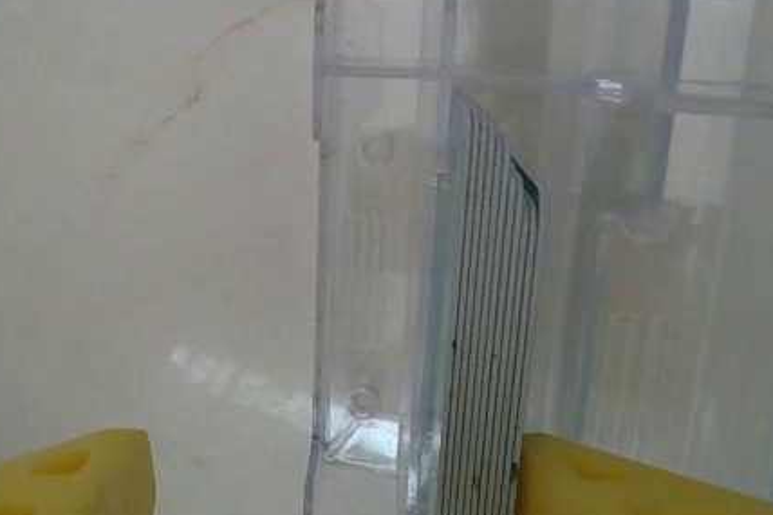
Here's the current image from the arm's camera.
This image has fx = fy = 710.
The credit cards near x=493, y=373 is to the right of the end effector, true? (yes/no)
yes

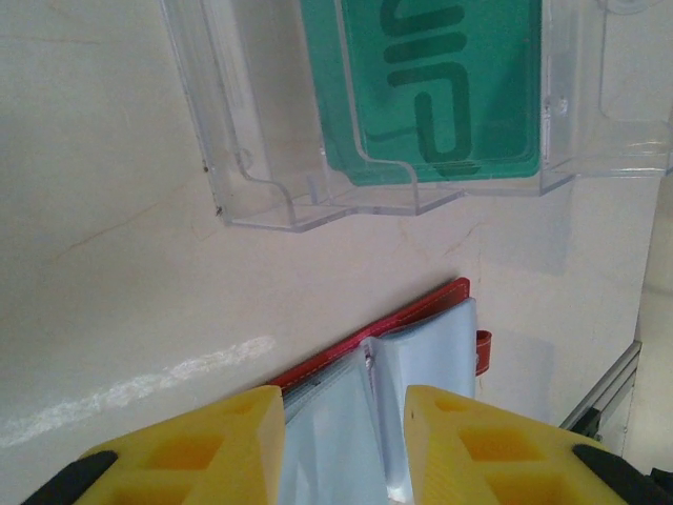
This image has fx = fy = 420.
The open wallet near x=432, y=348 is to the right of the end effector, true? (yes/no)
yes

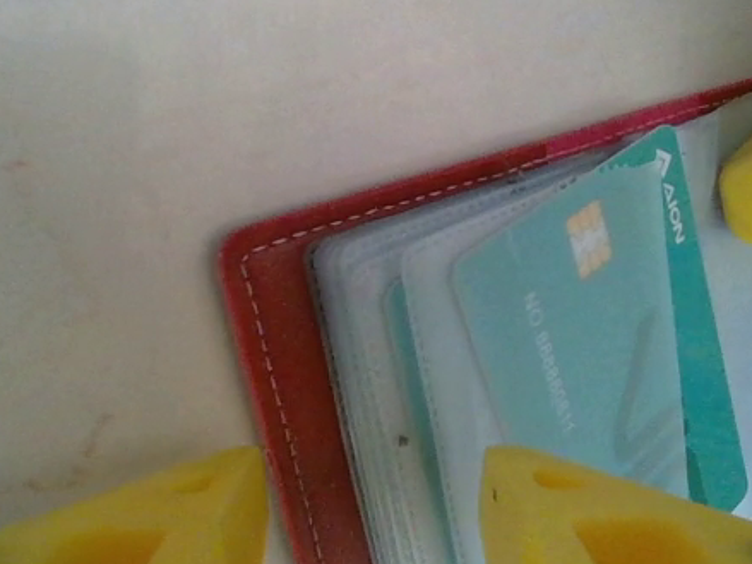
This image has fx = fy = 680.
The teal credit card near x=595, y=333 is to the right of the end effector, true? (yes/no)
yes

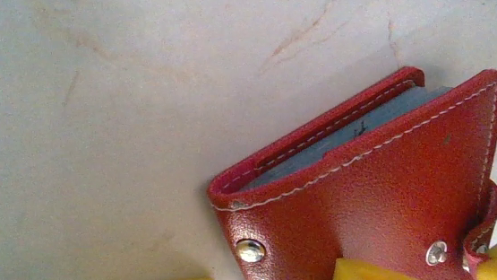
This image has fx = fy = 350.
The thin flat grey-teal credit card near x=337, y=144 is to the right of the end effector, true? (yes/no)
yes

